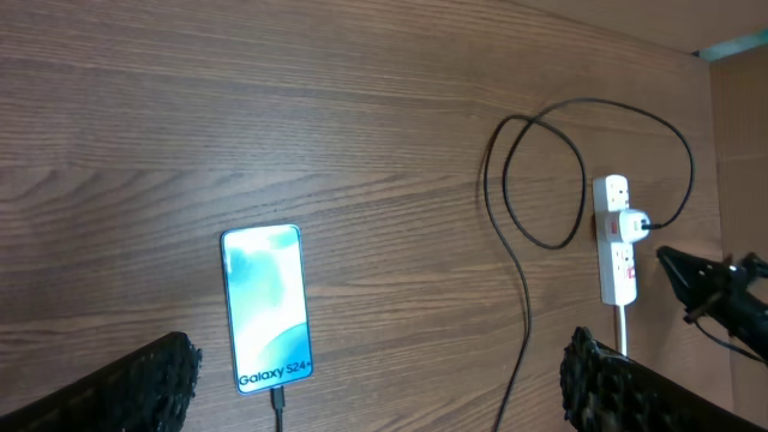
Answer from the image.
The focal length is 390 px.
the phone @ (259, 250) span across ... 7.4 centimeters
the phone @ (259, 250) maximum length ... 15.8 centimeters
depth to the phone @ (259, 250) ... 38.3 centimeters
